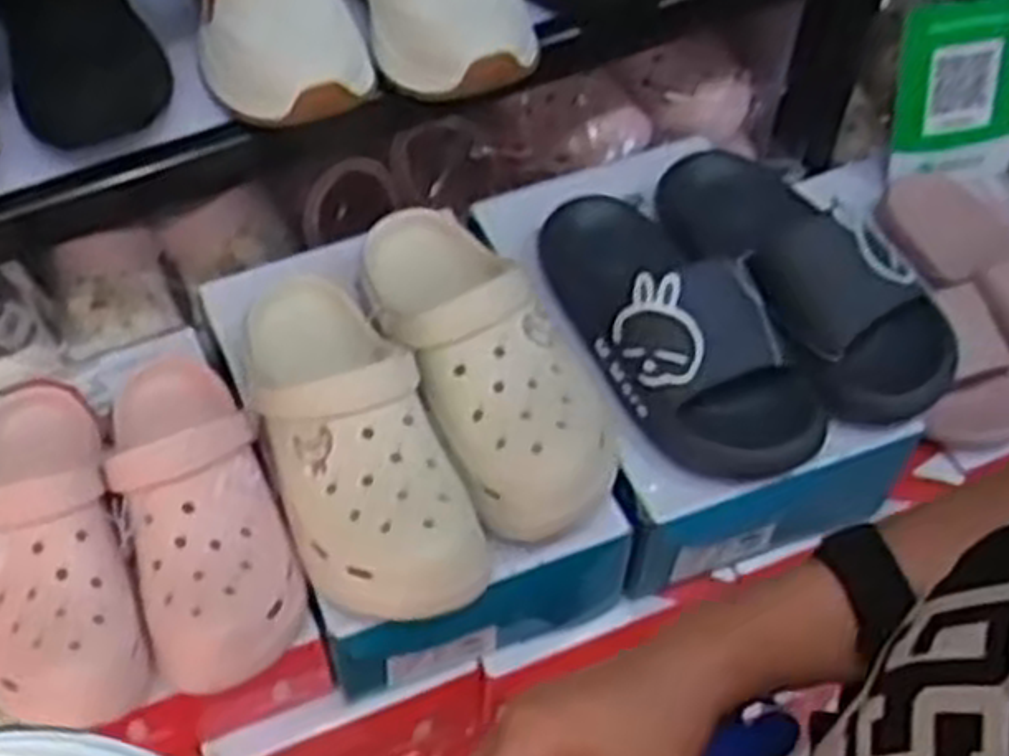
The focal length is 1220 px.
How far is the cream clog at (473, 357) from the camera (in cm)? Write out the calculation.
Edge pixels: (407, 210), (578, 529)
Physical size ≈ 23.7 cm
Size in the image = √((578 − 407)² + (529 − 210)²) = 362 px
Depth = focal length × physical size ÷ size in the image = 1220 × 23.7 ÷ 362 = 79.9 cm
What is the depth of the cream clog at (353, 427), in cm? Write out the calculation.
Edge pixels: (283, 283), (423, 620)
Physical size ≈ 23.6 cm
Size in the image = √((423 − 283)² + (620 − 283)²) = 365 px
Depth = focal length × physical size ÷ size in the image = 1220 × 23.6 ÷ 365 = 78.9 cm
